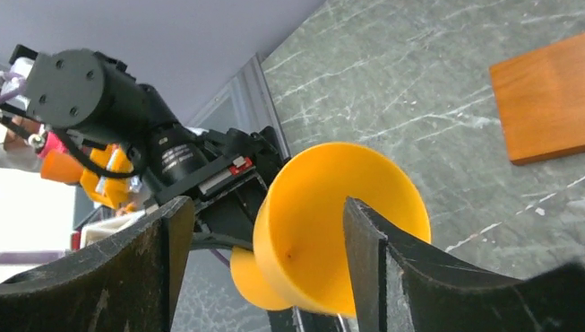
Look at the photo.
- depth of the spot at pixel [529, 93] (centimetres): 41.2
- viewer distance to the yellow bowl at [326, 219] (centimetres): 24.6
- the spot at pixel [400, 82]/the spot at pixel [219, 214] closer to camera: spot at pixel [219, 214]
